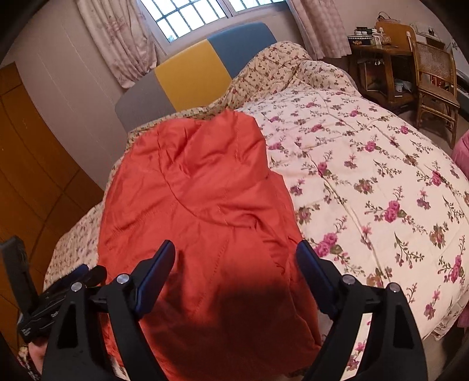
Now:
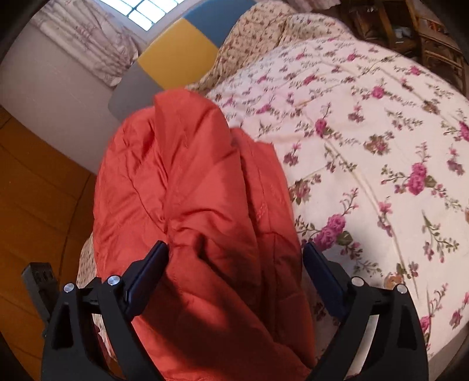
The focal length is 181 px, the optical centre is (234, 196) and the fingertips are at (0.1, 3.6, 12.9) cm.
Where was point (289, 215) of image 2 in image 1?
[296, 230]
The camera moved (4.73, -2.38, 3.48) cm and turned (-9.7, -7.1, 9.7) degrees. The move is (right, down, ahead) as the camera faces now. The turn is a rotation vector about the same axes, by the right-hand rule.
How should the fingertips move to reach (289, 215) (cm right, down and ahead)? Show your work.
Match in image 1: (296, 230)
Lens distortion: small
Without the rotation = (296, 230) rotated by (9.7, 7.1, -9.7) degrees = (324, 187)
Parallax in x = 324 − 289 = 35 px
Pixels from centre = 324 − 234 = 90 px
Depth = (focal length × move right − pixels from centre × move ahead) / parallax = (181 × 4.73 − 90 × 3.48) / 35 = (856.13 − 313.2) / 35 = 542.93 / 35 = 15.5 cm
Right of the camera ≈ 4.9 cm
Down from the camera ≈ 1.7 cm
Offset = (right, down, depth) − fingertips = (4.9, 1.7, 15.5) − (0.1, 3.6, 12.9) = (4.8, -1.9, 2.6) cm
Between the fingers? no
